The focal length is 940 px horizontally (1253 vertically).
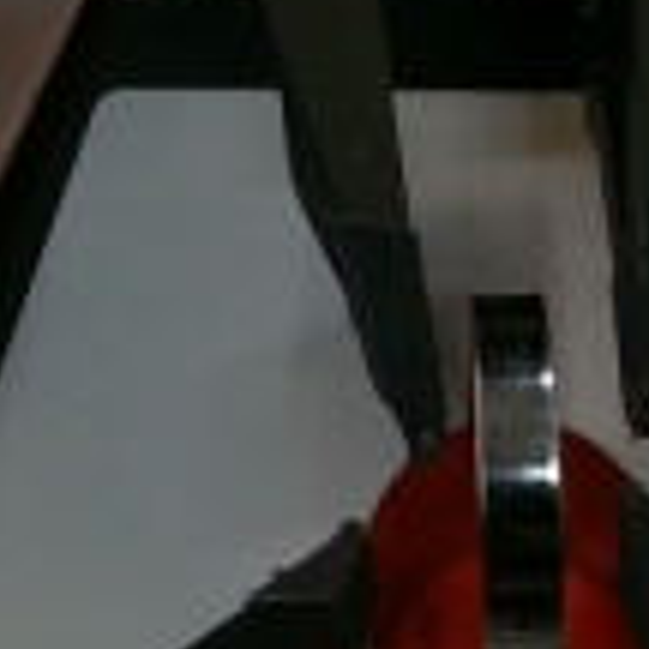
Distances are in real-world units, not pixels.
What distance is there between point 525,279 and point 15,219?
16.1 centimetres

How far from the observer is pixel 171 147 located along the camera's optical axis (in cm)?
32.7

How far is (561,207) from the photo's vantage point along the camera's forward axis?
0.289 meters

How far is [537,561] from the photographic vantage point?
127 millimetres

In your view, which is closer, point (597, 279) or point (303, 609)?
point (303, 609)

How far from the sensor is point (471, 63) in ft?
1.107

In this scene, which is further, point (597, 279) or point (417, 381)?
point (597, 279)

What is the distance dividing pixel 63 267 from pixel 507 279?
0.436 ft

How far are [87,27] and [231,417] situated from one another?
0.528 feet

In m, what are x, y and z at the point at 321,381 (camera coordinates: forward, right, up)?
(0.264, 0.000, -0.012)

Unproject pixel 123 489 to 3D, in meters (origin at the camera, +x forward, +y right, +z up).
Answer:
(0.251, -0.051, -0.032)

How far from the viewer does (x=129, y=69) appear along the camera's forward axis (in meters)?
0.354

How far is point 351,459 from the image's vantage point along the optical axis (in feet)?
0.802

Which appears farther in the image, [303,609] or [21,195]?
[21,195]

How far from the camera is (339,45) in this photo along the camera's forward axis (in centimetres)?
17.7

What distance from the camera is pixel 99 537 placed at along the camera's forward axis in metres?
0.243

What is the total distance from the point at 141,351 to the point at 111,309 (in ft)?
0.054

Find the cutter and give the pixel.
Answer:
(501,615)
